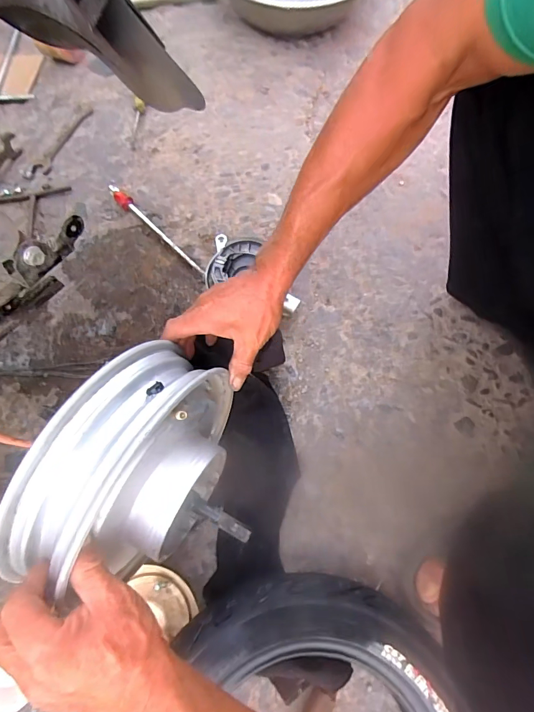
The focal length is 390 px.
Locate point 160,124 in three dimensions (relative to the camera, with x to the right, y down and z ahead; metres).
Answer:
(-0.220, -0.480, 0.810)

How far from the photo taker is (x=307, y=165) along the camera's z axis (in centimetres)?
36.5

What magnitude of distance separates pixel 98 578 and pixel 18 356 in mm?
447

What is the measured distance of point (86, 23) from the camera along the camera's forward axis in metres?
0.350

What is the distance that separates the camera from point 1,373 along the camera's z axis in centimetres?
60.3

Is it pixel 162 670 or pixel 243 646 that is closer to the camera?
pixel 162 670

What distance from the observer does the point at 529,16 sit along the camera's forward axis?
9.19 inches

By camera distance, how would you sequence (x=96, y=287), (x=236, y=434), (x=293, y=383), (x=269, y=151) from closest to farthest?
(x=236, y=434) < (x=293, y=383) < (x=96, y=287) < (x=269, y=151)

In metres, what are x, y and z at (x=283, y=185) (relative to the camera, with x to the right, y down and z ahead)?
(0.031, -0.320, 0.731)

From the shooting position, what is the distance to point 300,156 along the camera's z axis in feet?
2.522

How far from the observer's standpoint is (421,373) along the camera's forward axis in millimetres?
607

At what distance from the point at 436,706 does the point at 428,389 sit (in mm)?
373

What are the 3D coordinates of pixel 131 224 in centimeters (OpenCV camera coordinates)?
(-24.7, -23.9, 71.1)

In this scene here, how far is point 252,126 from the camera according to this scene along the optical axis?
0.809 meters

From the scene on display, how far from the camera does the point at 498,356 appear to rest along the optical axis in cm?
61.4

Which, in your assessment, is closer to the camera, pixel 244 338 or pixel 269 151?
pixel 244 338

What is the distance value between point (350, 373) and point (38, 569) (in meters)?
0.450

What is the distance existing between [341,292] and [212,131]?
1.473 feet

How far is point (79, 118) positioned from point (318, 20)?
1.812ft

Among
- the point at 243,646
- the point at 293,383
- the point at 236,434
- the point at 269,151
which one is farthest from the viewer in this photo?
the point at 269,151

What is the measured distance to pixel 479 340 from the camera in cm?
62.6

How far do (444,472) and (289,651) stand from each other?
299 mm

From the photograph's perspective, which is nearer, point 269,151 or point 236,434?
point 236,434
